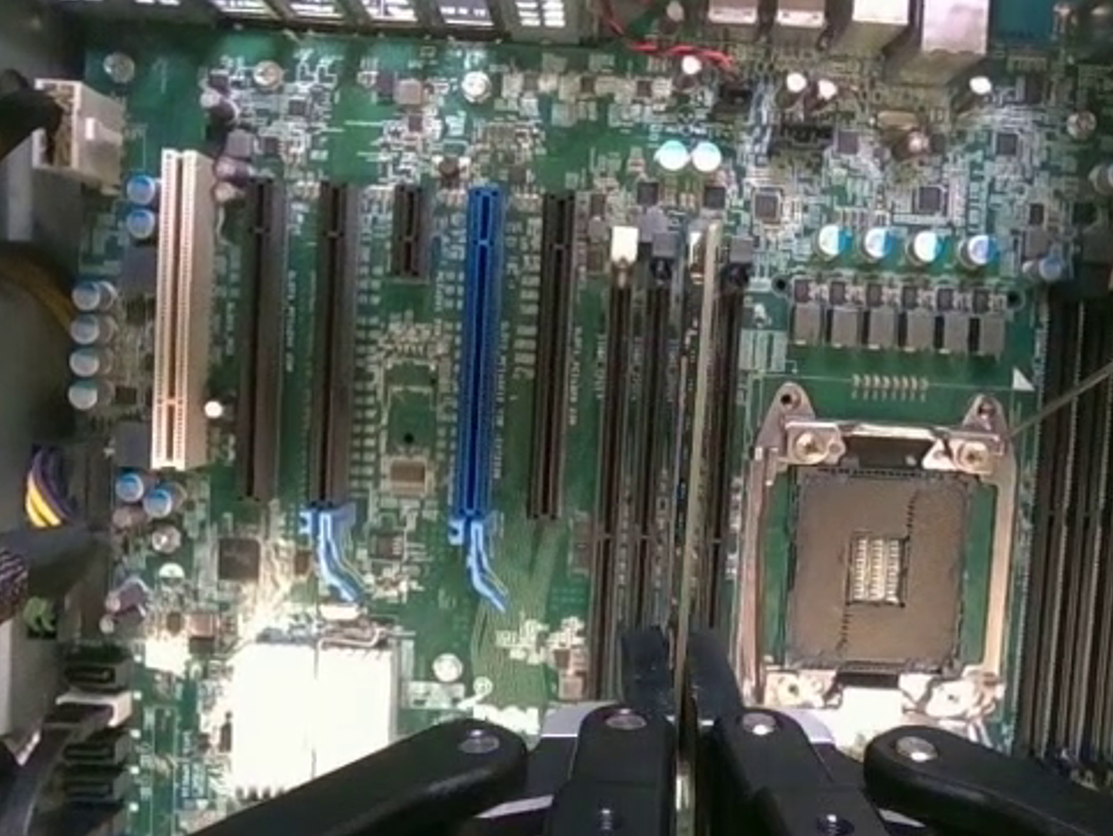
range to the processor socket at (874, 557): 25.8 cm
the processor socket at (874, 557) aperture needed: 4.8 cm
